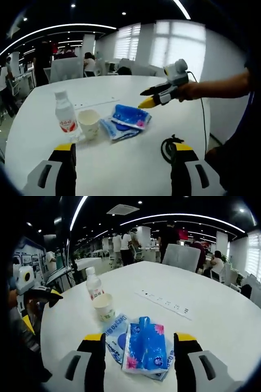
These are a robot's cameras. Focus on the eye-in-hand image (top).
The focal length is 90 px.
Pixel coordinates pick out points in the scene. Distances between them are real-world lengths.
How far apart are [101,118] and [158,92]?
24.5 cm

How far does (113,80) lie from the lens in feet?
2.405

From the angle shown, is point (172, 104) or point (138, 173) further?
point (172, 104)

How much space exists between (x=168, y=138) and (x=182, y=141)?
6.5cm

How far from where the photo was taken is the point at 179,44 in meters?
1.542

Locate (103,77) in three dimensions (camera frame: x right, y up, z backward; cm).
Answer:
(-24.7, 23.3, -79.6)

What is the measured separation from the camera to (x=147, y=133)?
0.302m

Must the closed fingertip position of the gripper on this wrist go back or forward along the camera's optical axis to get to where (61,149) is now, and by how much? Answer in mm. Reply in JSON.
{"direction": "back", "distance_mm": 61}

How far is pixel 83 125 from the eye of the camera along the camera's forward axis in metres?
0.215

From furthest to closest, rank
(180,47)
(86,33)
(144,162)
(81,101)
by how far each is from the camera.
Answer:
(86,33), (180,47), (81,101), (144,162)

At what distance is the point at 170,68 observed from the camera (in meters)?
0.227

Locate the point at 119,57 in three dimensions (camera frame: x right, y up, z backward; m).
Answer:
(-0.431, 2.022, -3.569)

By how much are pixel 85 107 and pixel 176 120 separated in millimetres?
447

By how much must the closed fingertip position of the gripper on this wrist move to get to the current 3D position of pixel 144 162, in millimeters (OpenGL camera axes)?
(47, -127, -82)

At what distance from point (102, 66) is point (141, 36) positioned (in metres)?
1.768

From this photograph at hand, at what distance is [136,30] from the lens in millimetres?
2450

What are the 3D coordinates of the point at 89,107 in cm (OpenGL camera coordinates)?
(-19.1, -3.0, -38.6)

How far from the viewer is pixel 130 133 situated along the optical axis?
0.291m

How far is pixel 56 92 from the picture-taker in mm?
151

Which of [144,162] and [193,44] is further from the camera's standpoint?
[193,44]

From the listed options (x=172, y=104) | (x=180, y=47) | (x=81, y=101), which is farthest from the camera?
(x=180, y=47)

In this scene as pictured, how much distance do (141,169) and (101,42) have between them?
622.3 centimetres

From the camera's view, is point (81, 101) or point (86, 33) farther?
point (86, 33)

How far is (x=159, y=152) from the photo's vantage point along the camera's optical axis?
9.21 inches

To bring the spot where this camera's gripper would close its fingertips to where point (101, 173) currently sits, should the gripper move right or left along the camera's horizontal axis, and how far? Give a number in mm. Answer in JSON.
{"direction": "left", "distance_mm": 73}

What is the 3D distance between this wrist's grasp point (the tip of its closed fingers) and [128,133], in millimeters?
174

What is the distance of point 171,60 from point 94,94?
7.079 feet
